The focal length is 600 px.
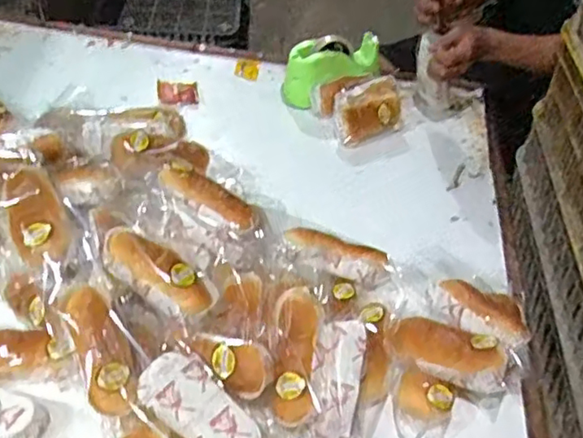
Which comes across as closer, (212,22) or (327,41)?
(327,41)

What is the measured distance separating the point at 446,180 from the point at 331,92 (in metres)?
0.305

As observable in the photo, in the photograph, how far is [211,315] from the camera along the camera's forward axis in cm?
73.9

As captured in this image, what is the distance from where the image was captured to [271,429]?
67.5 centimetres

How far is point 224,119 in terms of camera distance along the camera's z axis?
119.9cm

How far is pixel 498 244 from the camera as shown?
3.066 ft

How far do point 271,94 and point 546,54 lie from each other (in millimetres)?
528

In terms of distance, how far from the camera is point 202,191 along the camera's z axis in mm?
803

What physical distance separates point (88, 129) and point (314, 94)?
1.463ft

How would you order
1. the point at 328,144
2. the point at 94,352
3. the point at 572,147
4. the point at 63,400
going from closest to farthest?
the point at 94,352, the point at 63,400, the point at 572,147, the point at 328,144

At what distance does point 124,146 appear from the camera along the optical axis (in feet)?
3.025

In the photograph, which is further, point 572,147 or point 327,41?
point 327,41

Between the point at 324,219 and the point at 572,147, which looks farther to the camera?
the point at 324,219

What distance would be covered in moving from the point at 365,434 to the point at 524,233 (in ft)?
1.336

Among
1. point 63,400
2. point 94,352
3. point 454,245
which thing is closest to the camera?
point 94,352

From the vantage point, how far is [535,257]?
0.862 m

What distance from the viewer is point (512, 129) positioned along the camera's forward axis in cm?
112.7

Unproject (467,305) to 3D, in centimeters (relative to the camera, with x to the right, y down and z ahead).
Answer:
(21.6, 10.7, 74.4)

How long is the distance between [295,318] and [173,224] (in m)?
0.234

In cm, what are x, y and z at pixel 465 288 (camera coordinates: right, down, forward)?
(22.0, 8.8, 76.3)

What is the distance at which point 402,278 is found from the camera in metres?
0.870

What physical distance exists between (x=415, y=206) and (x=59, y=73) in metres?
0.767

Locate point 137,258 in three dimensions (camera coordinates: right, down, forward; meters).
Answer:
(-0.172, 0.044, 0.674)
